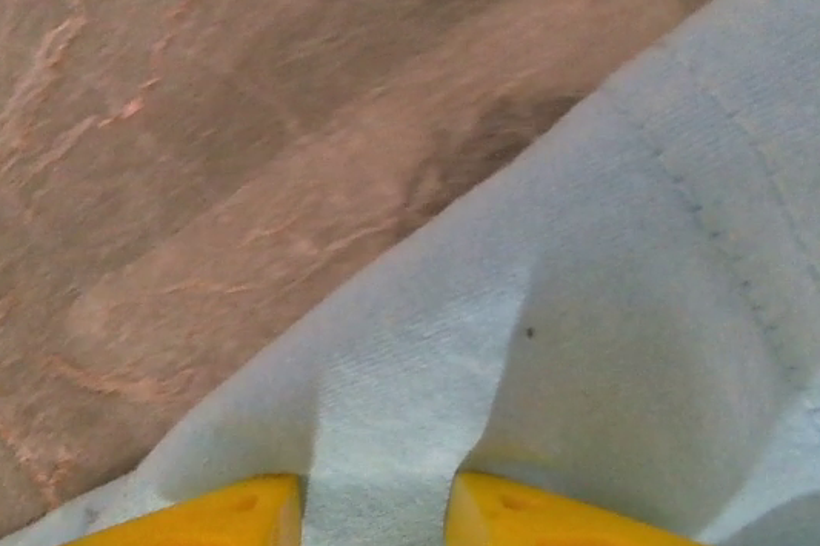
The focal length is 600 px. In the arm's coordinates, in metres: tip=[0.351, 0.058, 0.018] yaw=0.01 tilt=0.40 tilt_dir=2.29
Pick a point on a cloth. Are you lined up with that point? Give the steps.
Cloth: pixel (623, 329)
Where the gripper would land: (381, 497)
Offset right in the picture: about 0.034 m
Offset up in the picture: about 0.029 m
Picture right, in the arm's axes = (cos(yaw), sin(yaw)) = (cos(0.01), sin(0.01)) = (1.000, 0.010)
Picture up, in the arm's axes = (-sin(yaw), cos(yaw)) = (-0.010, 1.000)
Move = offset right * picture right + offset up * picture up = 0.034 * (1.000, 0.010) + 0.029 * (-0.010, 1.000) = (0.034, 0.029) m
Goal = tip + move = (0.351, 0.058) + (0.034, 0.029) = (0.385, 0.087) m
Length of the move = sqrt(0.034^2 + 0.029^2) = 0.045 m
Lined up (within 0.02 m)? 0.045 >= 0.02, so no
